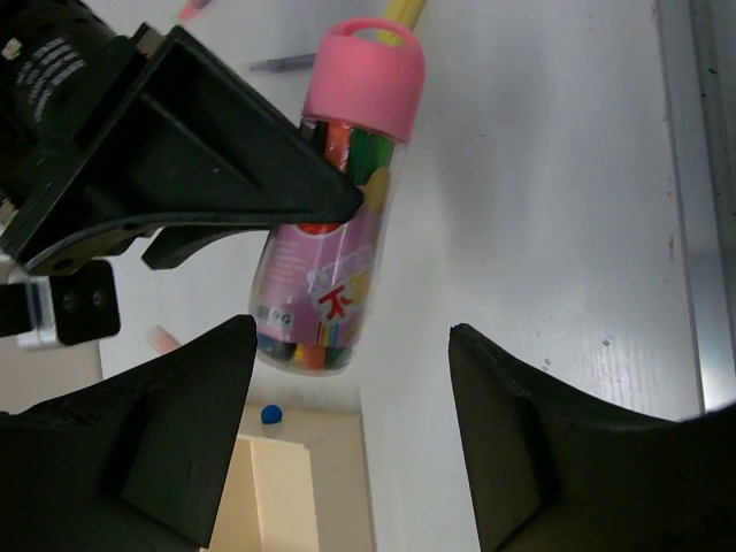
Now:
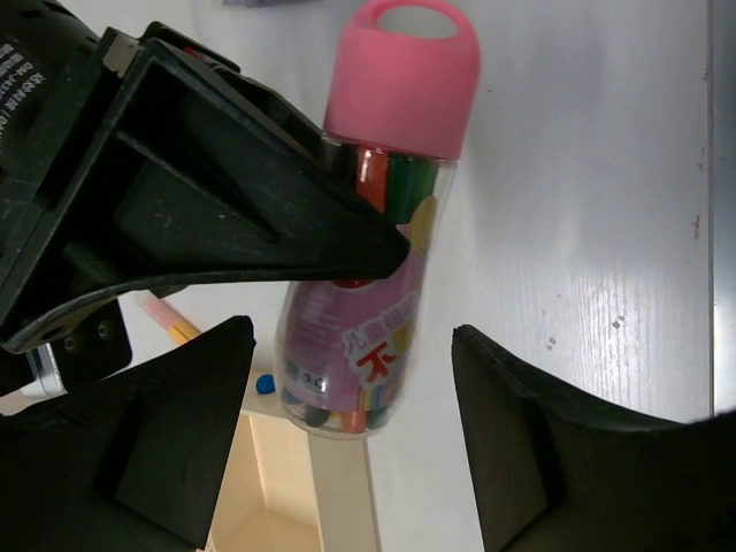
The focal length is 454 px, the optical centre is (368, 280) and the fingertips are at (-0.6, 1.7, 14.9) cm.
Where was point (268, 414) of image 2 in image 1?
[270, 438]
